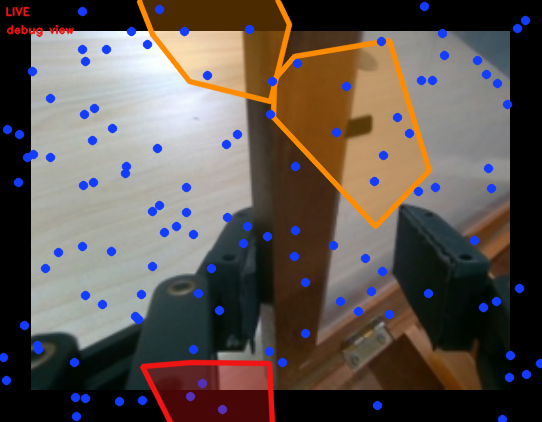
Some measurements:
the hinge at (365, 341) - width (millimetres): 10
